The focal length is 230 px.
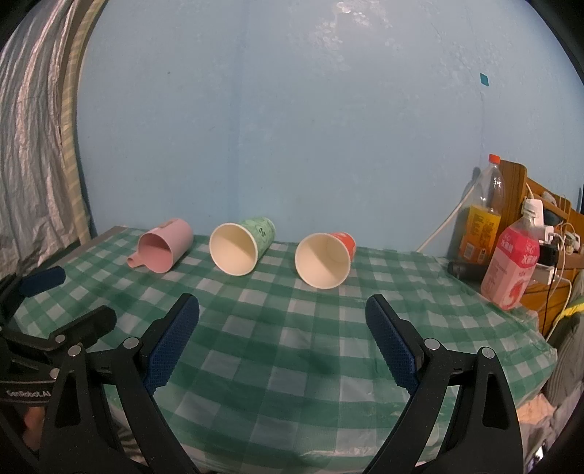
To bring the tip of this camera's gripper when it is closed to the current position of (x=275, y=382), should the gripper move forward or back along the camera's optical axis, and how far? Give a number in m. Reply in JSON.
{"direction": "forward", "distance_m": 0.053}

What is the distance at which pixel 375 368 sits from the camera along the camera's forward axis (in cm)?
19.6

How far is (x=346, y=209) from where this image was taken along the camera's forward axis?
0.441 m

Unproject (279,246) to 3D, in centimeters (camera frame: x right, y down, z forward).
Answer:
(-1.1, 1.9, 46.4)

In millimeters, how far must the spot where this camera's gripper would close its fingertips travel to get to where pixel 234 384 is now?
120

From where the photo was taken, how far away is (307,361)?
0.682 ft

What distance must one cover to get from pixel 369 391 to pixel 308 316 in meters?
0.127

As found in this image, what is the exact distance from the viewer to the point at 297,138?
39.9cm

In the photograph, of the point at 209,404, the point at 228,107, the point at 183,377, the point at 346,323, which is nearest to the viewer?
the point at 209,404

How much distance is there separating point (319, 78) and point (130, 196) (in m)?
0.519

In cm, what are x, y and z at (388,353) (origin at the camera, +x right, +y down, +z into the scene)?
(4.4, 4.9, 7.8)

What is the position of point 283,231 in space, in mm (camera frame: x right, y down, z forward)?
(-2, -13, 471)

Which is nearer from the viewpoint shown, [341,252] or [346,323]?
[346,323]

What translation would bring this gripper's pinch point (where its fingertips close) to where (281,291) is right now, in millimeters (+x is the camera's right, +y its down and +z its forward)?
(-5, 42, 196)

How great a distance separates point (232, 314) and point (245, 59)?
45.8 centimetres

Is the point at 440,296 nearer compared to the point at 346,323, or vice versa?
the point at 346,323

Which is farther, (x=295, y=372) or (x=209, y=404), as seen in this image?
(x=295, y=372)

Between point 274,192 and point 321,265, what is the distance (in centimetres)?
17.3

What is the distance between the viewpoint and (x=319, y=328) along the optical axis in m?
0.256

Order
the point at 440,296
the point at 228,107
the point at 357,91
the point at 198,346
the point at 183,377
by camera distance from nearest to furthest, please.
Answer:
the point at 183,377 < the point at 198,346 < the point at 440,296 < the point at 357,91 < the point at 228,107

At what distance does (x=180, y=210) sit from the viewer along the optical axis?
47.6cm

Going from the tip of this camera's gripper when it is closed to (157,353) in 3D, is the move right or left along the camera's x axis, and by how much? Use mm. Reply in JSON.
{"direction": "left", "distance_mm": 46}

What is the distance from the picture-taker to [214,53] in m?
0.338

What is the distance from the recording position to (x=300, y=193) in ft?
1.438

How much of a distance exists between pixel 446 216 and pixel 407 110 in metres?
0.250

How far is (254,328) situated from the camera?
0.249 metres
